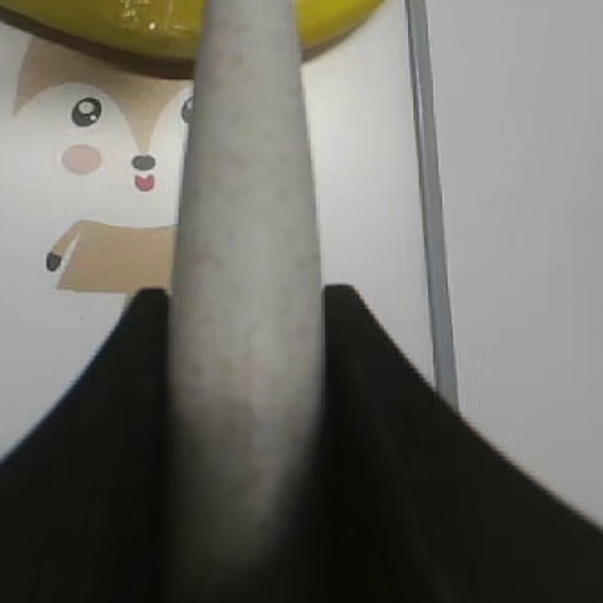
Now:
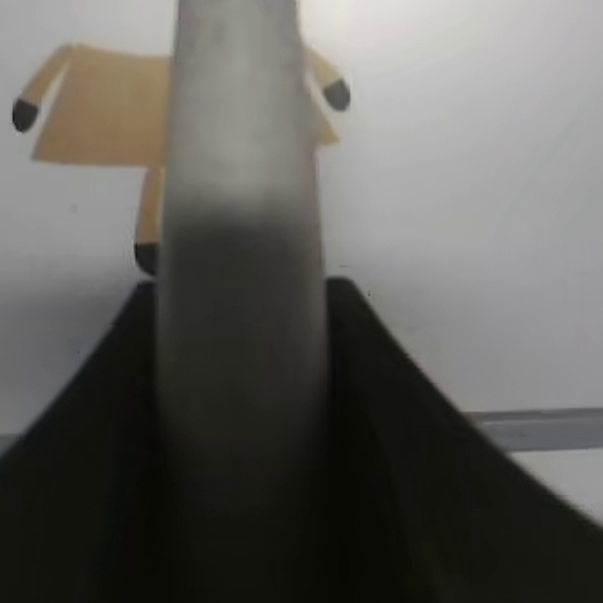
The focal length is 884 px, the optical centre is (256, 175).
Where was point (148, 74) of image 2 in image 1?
[129, 239]
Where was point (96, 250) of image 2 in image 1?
[94, 343]
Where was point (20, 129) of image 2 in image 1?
[51, 270]
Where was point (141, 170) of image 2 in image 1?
[124, 294]
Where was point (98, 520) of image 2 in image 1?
on the gripper
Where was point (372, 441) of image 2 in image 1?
on the gripper
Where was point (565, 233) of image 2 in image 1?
hidden
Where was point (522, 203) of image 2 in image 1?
hidden
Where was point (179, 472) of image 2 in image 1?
on the gripper
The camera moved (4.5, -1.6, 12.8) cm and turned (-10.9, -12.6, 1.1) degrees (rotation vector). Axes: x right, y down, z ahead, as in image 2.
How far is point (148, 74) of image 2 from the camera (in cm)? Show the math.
Same point in image 1: (129, 239)
Lens distortion: small
With the camera's turn undone = (129, 239) rotated by (10.9, 12.6, -1.1) degrees = (324, 70)
Disparity in x = 324 - 148 = 176 px
Pixels from centre = 324 - 256 = 68 px
Depth = (focal length · move right - pixels from centre · move ahead) / disparity = (884 · 4.5 - 68 · 12.8) / 176 = (3978 - 870.4) / 176 = 3107.6 / 176 = 17.7 cm
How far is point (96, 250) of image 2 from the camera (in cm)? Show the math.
Same point in image 1: (94, 343)
Lens distortion: small
With the camera's turn undone = (94, 343) rotated by (10.9, 12.6, -1.1) degrees = (293, 172)
Disparity in x = 293 - 96 = 197 px
Pixels from centre = 293 - 256 = 37 px
Depth = (focal length · move right - pixels from centre · move ahead) / disparity = (884 · 4.5 - 37 · 12.8) / 197 = (3978 - 473.6) / 197 = 3504.4 / 197 = 17.8 cm
